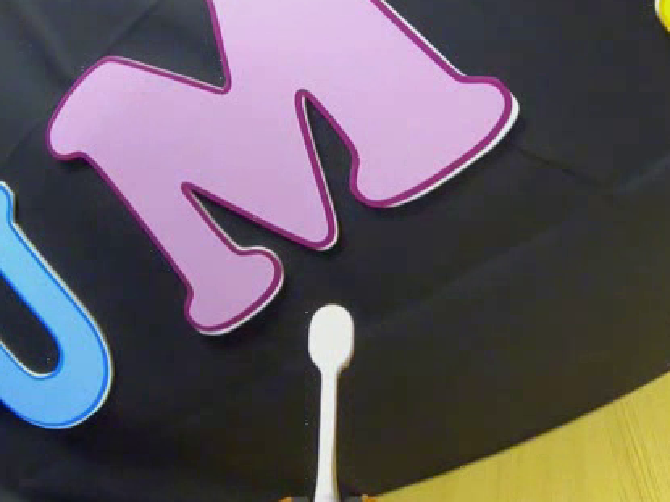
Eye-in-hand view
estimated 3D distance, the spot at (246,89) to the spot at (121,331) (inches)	12.2
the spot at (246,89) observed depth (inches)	15.8
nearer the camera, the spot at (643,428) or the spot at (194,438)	spot at (643,428)
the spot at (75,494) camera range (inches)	26.1
